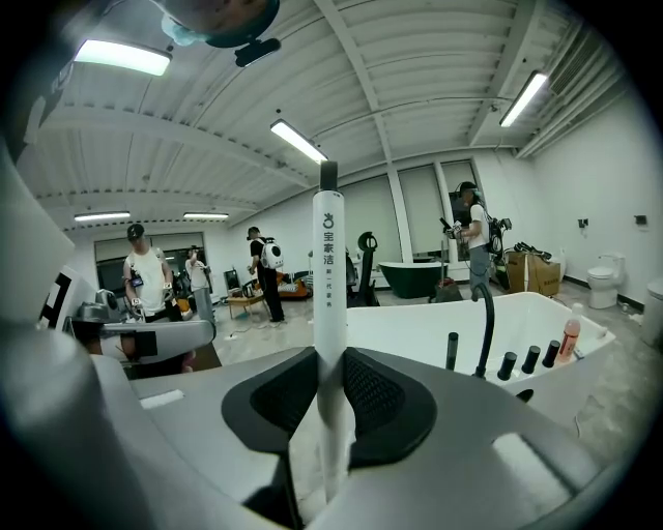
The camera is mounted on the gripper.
Query: please estimate depth for the surface at (307, 172)
Measure in m. Roughly is fine.
Result: 3.0 meters
Query: For this image, determine the depth of the surface at (228, 316). Measure in m. Roughly is fine.
Result: 3.0 meters
Query: The surface at (428, 186) is how far from the camera? Measure in m. Roughly is fine.
Result: 2.6 meters
Query: What distance separates the surface at (385, 183) from the camera? Measure in m. Roughly is fine.
Result: 2.9 meters
Query: what depth is the surface at (414, 216) at
Measure in m. Roughly is fine.
Result: 2.8 meters
Query: Distance from camera to the surface at (397, 264): does it exceed 1.7 meters?
Result: yes
Query: Checking: how far is the surface at (212, 203) from my camera right now? Measure in m. Roughly is fine.
Result: 2.9 meters
